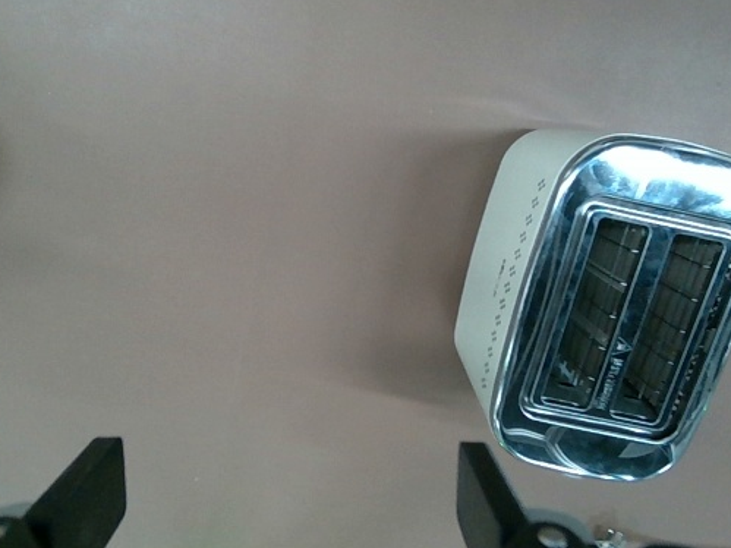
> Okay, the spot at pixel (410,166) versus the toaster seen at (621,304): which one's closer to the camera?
the toaster seen at (621,304)
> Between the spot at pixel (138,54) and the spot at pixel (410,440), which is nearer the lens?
the spot at pixel (138,54)
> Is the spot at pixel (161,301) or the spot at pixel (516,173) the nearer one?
the spot at pixel (516,173)
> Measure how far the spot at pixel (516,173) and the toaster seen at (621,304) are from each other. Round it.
approx. 14 centimetres
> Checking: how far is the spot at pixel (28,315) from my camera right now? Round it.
approx. 58 centimetres
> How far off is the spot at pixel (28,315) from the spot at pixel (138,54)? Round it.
approx. 30 centimetres
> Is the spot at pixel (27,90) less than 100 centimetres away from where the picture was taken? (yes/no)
yes
